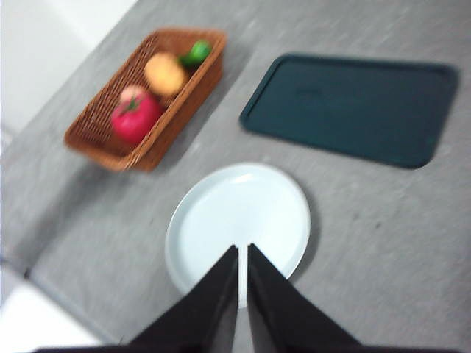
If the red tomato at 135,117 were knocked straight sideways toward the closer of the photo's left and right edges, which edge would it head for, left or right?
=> left
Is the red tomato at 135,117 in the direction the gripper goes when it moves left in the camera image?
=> yes
